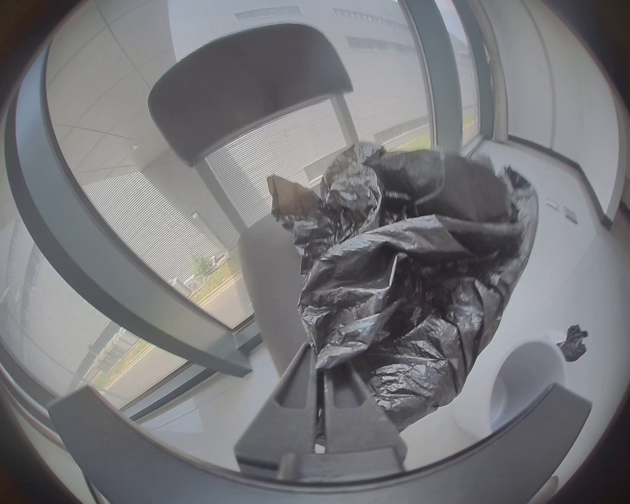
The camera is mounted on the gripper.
[request] depth from camera for the spot at (232, 163)
[reply] ~299 mm.
[request] depth from camera for the spot at (234, 176)
[reply] ~313 mm.
[request] depth from camera for the spot at (160, 208)
[reply] ~307 mm.
[request] depth from camera for the spot at (265, 248)
[reply] ~258 mm.
[request] depth from camera for the spot at (176, 238)
[reply] ~359 mm.
